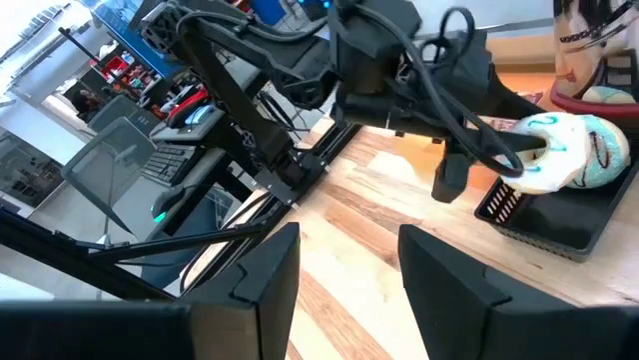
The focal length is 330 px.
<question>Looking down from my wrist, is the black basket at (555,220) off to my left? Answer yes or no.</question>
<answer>no</answer>
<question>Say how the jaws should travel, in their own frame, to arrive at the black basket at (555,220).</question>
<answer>261 mm right / 117 mm down / 238 mm forward</answer>
